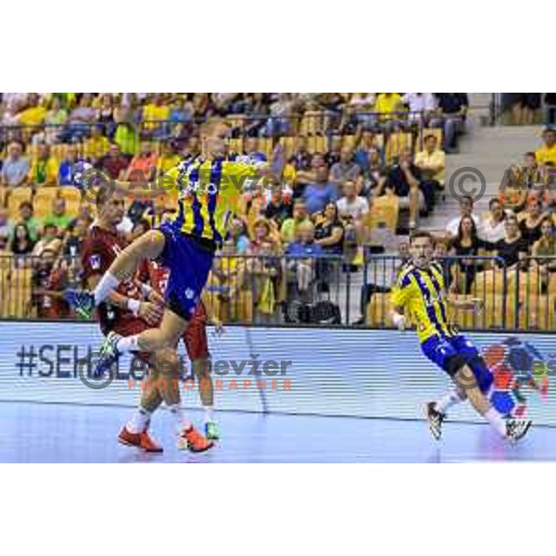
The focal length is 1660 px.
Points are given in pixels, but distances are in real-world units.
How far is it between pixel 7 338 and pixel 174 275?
4.99m

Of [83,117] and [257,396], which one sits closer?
[257,396]

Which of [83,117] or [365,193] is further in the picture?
[83,117]

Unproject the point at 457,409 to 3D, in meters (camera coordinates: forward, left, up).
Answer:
(14.56, -1.57, -1.15)

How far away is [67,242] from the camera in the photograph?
56.5 feet

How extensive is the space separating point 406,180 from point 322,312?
6.71ft

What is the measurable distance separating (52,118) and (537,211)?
728 centimetres

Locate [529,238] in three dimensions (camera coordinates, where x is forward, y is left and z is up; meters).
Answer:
(15.17, -2.30, 0.36)

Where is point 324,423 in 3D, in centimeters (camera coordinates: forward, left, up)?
(1434, -40, -126)

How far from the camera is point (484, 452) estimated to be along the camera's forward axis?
1223 centimetres

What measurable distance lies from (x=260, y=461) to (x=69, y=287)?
5.50 m

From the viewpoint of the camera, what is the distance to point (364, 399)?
48.8 ft

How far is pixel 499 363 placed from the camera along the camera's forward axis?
47.0ft

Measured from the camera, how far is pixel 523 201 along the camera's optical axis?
15.8m

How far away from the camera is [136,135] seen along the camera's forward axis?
1884cm

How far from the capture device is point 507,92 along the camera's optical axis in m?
16.8

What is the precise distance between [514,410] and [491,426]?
2.65ft

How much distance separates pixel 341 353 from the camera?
48.9 ft

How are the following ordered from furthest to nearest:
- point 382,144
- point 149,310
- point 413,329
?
point 382,144 → point 413,329 → point 149,310

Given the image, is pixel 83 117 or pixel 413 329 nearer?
pixel 413 329

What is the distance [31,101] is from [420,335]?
9527mm

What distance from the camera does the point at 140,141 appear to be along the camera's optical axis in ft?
61.5

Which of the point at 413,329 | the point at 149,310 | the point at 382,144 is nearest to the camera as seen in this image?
the point at 149,310
